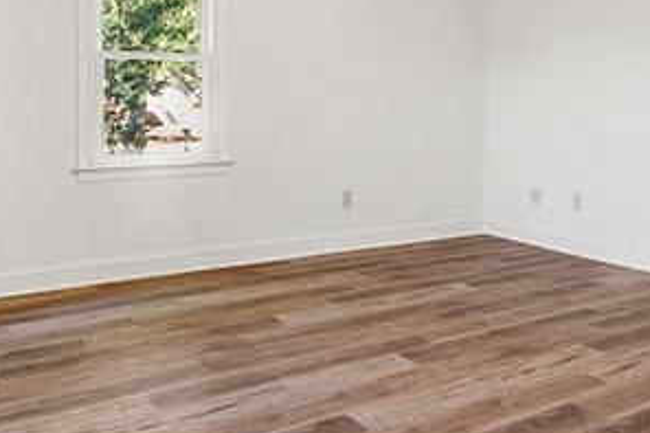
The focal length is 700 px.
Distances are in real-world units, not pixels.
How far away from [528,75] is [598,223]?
51.0 inches

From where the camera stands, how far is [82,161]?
4.21 meters

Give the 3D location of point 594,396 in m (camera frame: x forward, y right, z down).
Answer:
(2.73, 1.02, 0.67)

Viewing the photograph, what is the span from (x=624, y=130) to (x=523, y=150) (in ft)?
3.09

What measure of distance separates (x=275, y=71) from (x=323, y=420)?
9.44ft

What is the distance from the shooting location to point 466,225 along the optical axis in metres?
5.90

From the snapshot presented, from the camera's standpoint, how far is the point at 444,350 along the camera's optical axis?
3.22m

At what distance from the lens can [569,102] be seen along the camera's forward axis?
16.9ft

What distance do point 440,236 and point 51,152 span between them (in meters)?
3.05

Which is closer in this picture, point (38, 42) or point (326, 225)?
point (38, 42)

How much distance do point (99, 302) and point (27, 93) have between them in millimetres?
1263

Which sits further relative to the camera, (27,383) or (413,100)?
(413,100)

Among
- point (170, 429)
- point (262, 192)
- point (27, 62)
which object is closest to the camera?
point (170, 429)

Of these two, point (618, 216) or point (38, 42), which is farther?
point (618, 216)

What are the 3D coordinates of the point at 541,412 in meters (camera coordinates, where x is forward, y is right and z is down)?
(2.60, 0.78, 0.69)

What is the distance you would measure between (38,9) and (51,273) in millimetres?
1535

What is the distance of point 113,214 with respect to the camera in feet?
14.3

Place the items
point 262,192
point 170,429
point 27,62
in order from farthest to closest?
point 262,192 > point 27,62 > point 170,429

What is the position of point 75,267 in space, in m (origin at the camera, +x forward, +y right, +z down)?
(4.28, -1.48, 0.28)

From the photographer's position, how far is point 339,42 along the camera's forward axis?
507 cm

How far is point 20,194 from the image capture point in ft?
13.4

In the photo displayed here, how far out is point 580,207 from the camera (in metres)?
5.16

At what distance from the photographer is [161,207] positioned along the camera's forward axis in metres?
4.53
